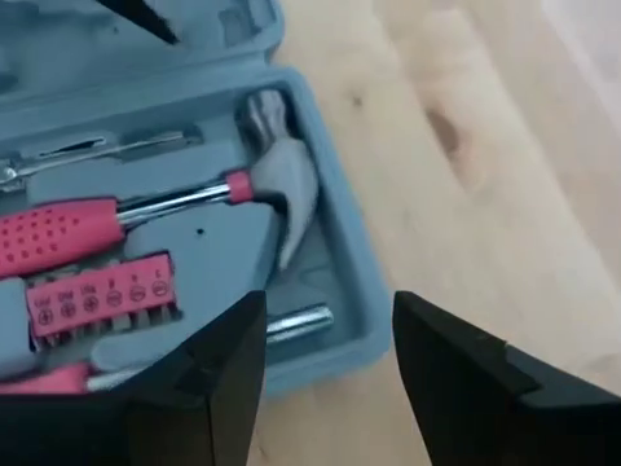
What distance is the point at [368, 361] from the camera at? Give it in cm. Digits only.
14.1
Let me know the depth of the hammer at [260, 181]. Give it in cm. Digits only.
16.0
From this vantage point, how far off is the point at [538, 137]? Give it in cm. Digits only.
20.1
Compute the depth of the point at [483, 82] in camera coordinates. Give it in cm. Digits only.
21.0
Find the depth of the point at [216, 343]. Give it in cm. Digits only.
7.3
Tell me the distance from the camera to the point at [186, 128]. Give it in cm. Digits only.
17.9
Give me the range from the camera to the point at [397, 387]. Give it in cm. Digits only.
15.7
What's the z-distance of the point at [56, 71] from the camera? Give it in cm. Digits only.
17.9
